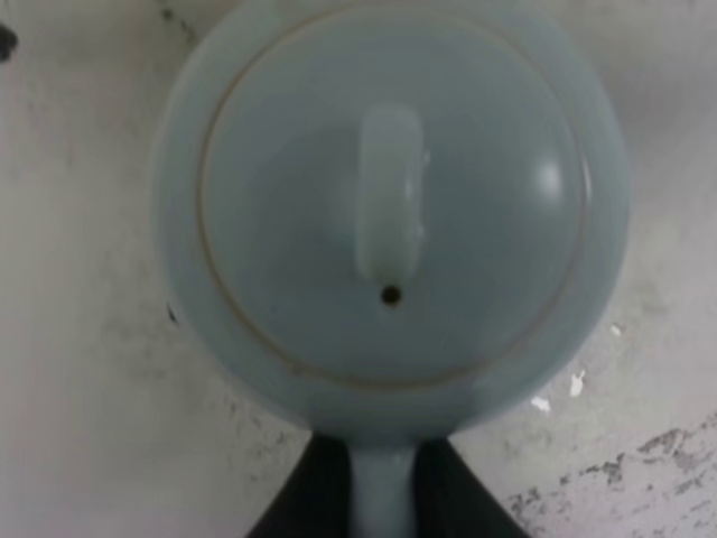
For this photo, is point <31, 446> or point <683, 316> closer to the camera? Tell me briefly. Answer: Going with point <683, 316>.
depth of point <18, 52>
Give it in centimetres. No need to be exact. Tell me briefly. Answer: Close to 16 centimetres.
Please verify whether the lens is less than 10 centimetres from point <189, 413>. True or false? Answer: False.
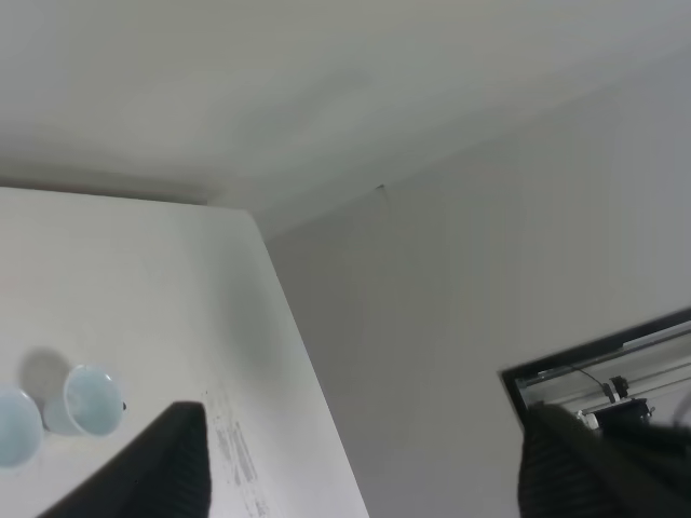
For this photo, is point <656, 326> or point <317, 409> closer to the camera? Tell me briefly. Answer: Going with point <317, 409>.
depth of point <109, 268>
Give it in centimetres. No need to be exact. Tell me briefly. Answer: Close to 65 centimetres.
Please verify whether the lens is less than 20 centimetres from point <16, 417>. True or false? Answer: False.
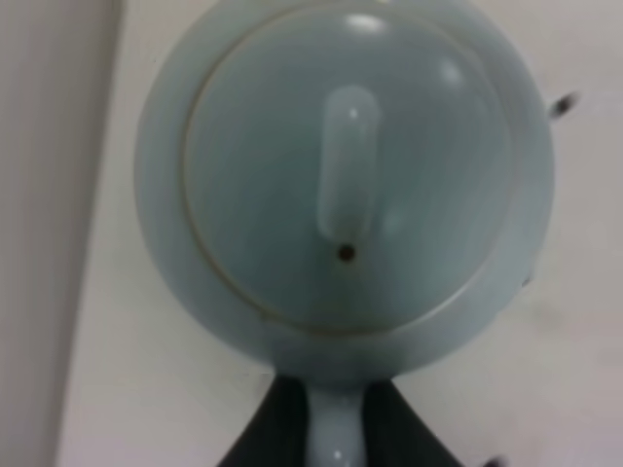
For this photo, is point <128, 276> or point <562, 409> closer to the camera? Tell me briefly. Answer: Going with point <562, 409>.
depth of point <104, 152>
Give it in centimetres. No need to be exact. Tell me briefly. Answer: Close to 38 centimetres.
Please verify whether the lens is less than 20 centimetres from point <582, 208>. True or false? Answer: False.
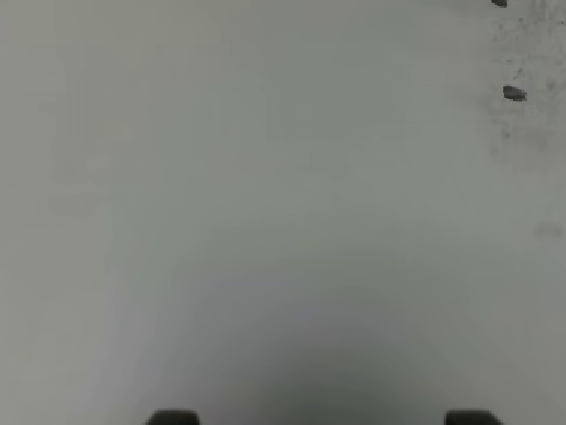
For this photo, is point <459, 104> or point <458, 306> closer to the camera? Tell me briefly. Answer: Going with point <458, 306>.
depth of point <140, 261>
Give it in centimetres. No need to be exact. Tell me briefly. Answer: Close to 38 centimetres.
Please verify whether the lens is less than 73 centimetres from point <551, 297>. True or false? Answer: True.
